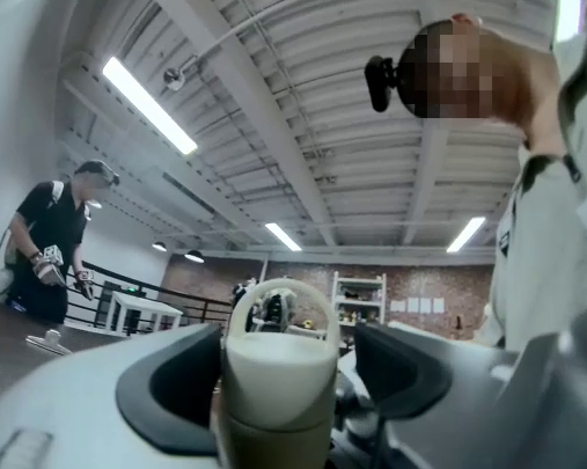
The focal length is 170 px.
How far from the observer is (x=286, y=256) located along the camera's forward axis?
15.279 ft

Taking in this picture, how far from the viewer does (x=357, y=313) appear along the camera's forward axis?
3225 mm

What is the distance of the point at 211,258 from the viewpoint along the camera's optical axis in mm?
5404

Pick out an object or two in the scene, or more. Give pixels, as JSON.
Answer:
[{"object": "pale lid", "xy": [279, 369]}]

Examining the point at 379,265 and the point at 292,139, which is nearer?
the point at 292,139

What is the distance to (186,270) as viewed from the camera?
5.45 metres

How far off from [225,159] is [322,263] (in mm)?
3129

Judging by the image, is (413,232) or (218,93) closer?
(218,93)

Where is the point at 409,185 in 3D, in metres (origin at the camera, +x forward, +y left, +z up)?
(2.248, -1.680, 0.720)

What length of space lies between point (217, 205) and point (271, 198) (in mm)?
1046

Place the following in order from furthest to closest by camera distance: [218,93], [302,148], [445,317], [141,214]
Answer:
[141,214] → [445,317] → [302,148] → [218,93]

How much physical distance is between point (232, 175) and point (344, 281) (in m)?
2.87

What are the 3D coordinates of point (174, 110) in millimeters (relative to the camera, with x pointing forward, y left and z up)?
(1609, 1416, 1515)

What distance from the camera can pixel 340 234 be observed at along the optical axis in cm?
387.0

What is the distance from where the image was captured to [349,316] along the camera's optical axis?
123.09 inches

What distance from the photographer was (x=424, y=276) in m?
3.24

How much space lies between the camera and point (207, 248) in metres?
5.58

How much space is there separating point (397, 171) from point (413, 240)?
2044 millimetres
